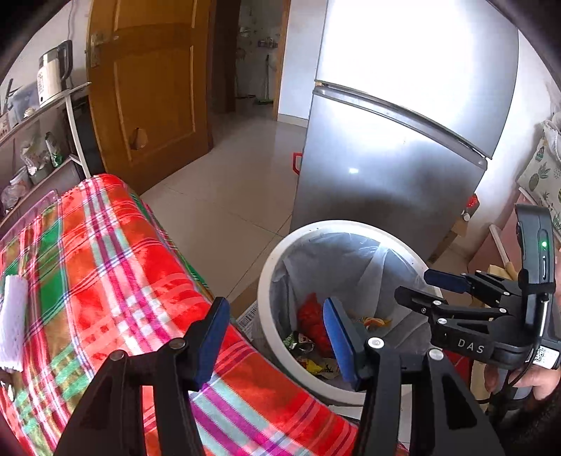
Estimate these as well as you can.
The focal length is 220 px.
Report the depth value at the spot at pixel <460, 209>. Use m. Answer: roughly 0.41 m
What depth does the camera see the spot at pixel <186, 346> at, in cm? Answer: roughly 7 cm
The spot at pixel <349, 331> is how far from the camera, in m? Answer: roughly 0.08 m
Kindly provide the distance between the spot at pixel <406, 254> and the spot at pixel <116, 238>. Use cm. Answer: roughly 38 cm
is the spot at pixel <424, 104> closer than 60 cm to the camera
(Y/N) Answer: Y
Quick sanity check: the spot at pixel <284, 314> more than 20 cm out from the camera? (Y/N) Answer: Y
